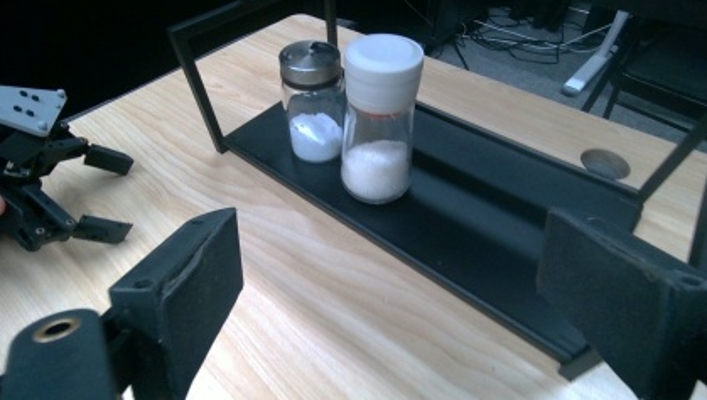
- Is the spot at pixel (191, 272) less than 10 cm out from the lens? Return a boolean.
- True
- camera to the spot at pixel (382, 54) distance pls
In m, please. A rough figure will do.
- ~0.25 m.
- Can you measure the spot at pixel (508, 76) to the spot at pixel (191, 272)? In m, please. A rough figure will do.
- ~1.99 m.
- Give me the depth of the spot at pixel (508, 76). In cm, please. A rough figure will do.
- ~179 cm.
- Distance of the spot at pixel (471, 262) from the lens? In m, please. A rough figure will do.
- ~0.30 m.
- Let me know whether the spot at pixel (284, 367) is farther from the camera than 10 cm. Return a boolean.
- True
